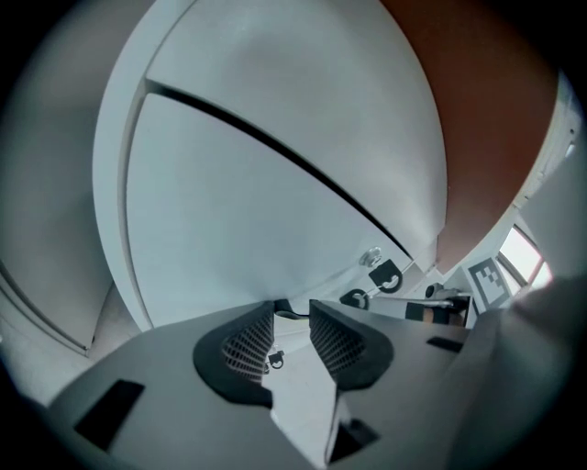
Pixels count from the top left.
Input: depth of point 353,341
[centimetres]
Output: ~5.8 centimetres
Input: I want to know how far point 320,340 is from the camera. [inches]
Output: ~3.6 inches
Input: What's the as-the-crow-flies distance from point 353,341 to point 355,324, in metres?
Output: ~0.009 metres
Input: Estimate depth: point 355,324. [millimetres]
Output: ~64 millimetres
